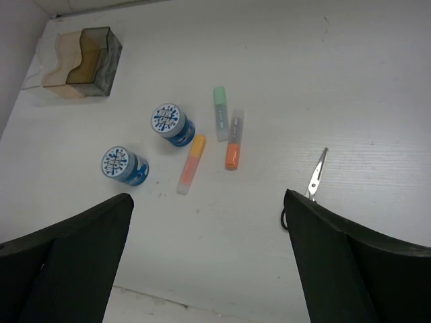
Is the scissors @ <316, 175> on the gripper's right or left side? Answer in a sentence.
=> The side of the gripper that the scissors @ <316, 175> is on is the right.
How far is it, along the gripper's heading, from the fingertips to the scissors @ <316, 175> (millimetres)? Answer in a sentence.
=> Moving straight along its axis, the tool tip reaches the level of the scissors @ <316, 175> after 192 millimeters.
